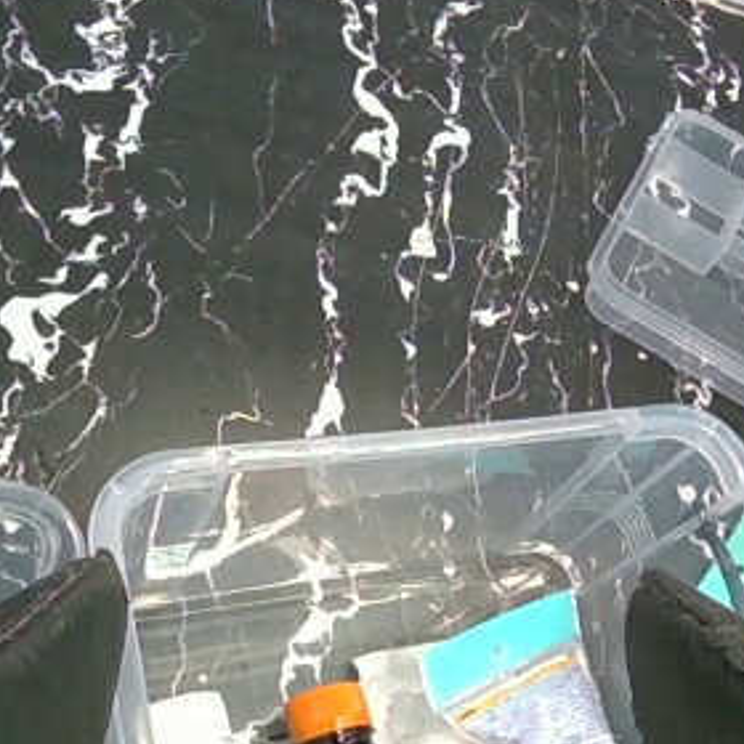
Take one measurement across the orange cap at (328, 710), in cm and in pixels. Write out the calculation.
Real span ~ 2.8 cm
Edges: (285, 722), (365, 701)
Span in the image = sqrt((365 - 285)**2 + (722 - 701)**2) = 83 px
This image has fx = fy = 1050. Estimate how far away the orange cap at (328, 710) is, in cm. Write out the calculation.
Distance from the camera = focal length * real span / span in the image = 1050 * 2.8 / 83 = 35.4 cm
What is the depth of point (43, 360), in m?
0.416
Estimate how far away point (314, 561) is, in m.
0.392
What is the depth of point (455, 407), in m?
0.467
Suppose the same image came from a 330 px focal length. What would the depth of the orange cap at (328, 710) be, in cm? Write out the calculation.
Distance from the camera = focal length * real span / span in the image = 330 * 2.8 / 83 = 11.1 cm
